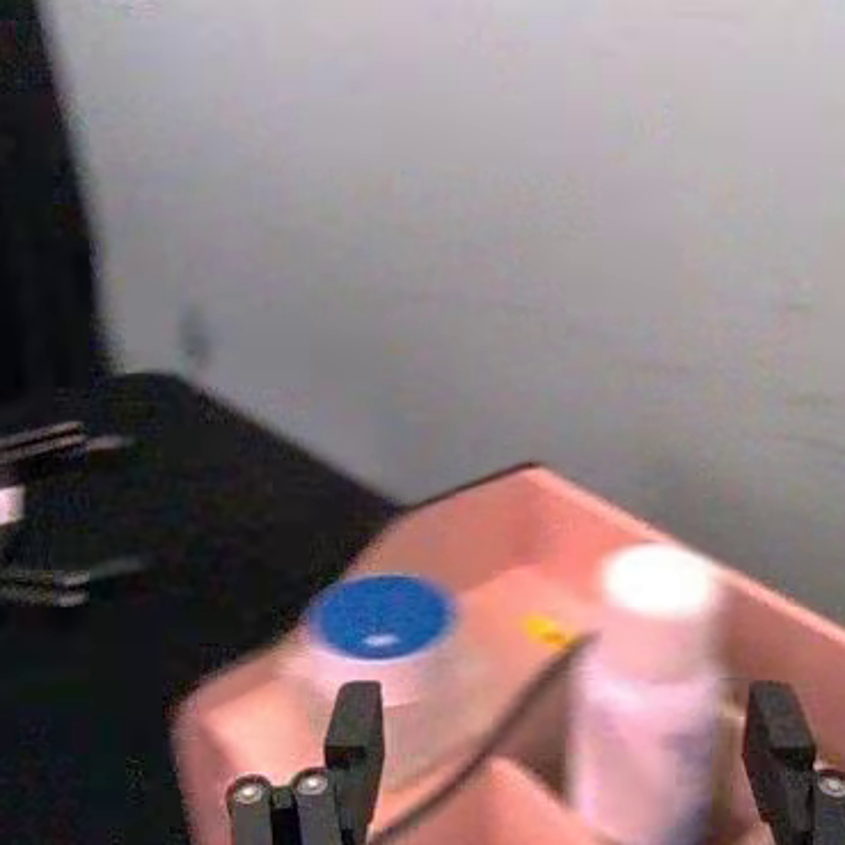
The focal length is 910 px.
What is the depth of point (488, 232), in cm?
52.9
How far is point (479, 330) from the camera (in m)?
0.56
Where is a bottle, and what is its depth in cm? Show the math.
Pixel: (649, 681)
Opposite edges: (572, 716), (721, 720)
Size in the image = sqrt((721 - 572)^2 + (720 - 716)^2) = 149 px
Actual size ≈ 4.5 cm
Depth = focal length * actual size / size in the image = 910 * 4.5 / 149 = 27.5 cm
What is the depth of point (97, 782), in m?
0.43
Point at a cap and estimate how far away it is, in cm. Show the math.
Pixel: (662, 594)
Opposite edges: (656, 681), (665, 547)
Size in the image = sqrt((665 - 656)^2 + (681 - 547)^2) = 134 px
Actual size ≈ 3.9 cm
Depth = focal length * actual size / size in the image = 910 * 3.9 / 134 = 26.5 cm
